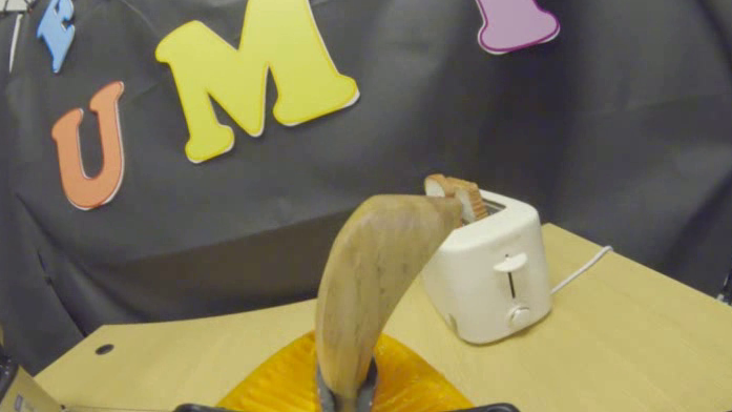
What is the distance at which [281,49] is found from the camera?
21.43 inches

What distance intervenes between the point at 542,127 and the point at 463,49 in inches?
7.76

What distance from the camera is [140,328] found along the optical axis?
2.250 ft

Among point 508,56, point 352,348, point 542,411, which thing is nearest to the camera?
point 352,348

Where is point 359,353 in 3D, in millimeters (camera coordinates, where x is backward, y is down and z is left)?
(-95, 50, 1)

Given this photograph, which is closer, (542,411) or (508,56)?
(542,411)

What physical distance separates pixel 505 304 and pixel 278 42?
1.914 feet

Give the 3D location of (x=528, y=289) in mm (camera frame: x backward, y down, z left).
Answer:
(-348, 105, -184)

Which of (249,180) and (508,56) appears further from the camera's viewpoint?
(249,180)

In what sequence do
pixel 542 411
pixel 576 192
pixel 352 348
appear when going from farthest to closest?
pixel 576 192 > pixel 542 411 > pixel 352 348

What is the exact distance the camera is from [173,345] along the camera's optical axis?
568mm

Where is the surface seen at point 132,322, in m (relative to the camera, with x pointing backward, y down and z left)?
(-0.782, 0.391, 0.670)

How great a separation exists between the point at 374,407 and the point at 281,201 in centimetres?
55.9

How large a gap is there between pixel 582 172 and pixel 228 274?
2.408 ft

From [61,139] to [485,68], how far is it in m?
1.085

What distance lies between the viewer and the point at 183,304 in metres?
0.724

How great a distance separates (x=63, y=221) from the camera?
730 millimetres

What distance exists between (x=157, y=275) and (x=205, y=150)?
0.381 metres

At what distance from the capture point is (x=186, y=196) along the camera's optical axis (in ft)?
2.120

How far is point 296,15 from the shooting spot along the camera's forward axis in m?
0.524

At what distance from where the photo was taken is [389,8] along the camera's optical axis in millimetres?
495

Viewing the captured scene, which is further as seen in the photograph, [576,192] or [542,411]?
[576,192]

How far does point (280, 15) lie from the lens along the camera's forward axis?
528mm
